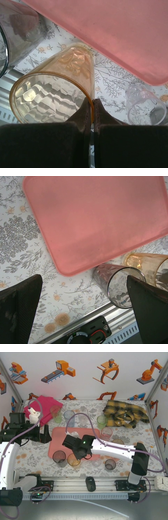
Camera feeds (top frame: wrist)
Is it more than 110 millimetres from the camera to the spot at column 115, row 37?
yes

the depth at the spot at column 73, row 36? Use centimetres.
24.3 centimetres

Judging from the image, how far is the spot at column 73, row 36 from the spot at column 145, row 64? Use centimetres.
14.1 centimetres

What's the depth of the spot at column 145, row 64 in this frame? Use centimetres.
25.0 centimetres

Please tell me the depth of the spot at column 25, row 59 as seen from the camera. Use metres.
0.271 metres

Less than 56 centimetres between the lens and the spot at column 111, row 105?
yes

